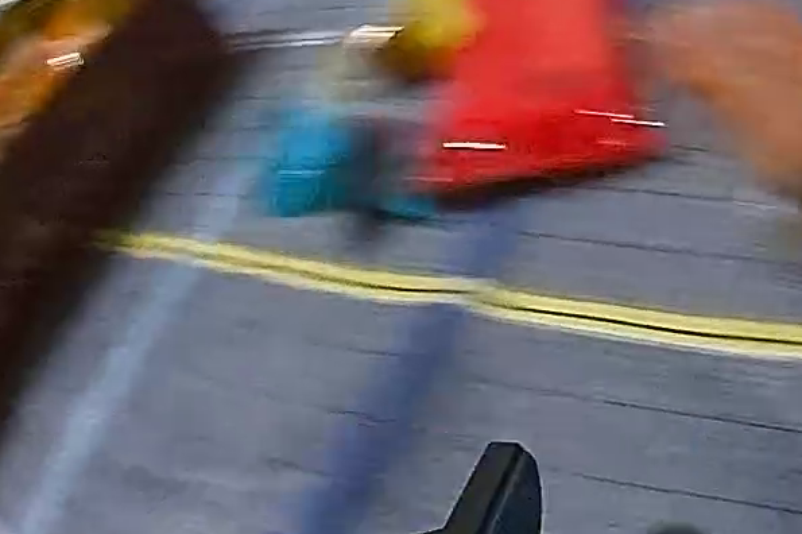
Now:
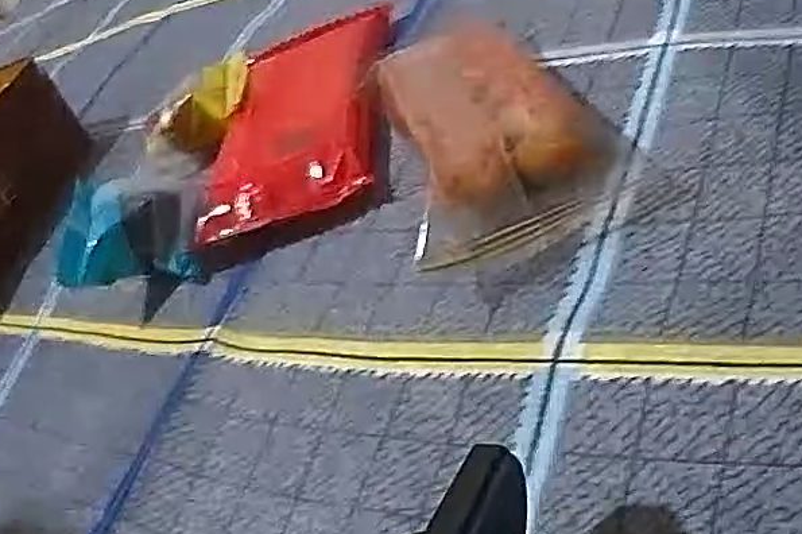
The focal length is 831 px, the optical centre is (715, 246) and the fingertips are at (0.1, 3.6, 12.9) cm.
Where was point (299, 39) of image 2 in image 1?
out of view
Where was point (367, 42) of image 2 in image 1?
out of view
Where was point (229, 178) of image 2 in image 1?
[473, 115]
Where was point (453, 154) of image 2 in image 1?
[773, 126]
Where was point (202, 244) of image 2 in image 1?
[445, 184]
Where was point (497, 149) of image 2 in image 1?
out of view
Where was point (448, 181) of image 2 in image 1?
[769, 154]
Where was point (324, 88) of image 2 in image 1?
[575, 31]
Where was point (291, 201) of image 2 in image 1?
[559, 149]
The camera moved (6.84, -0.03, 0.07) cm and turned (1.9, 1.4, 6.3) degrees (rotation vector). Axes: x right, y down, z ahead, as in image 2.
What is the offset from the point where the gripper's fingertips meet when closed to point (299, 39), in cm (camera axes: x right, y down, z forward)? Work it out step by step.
Same point in image 1: out of view, so can't triangulate
Depth by eye ≈ 27.2 cm
Right of the camera ≈ -15.3 cm
Down from the camera ≈ -7.6 cm
From the fingertips = (right, down, depth) - fingertips = (-15.3, -7.6, 27.2) - (0.1, 3.6, 12.9) = (-15.4, -11.2, 14.3) cm
If I closed now, would that point be between the fingertips? no
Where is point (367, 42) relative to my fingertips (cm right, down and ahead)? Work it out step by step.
Same point in image 1: out of view, so can't triangulate
Depth by eye ≈ 25.5 cm
Right of the camera ≈ -11.7 cm
Down from the camera ≈ -6.8 cm
From the fingertips = (right, down, depth) - fingertips = (-11.7, -6.8, 25.5) - (0.1, 3.6, 12.9) = (-11.8, -10.4, 12.6) cm
If I closed now, would that point be between the fingertips? no
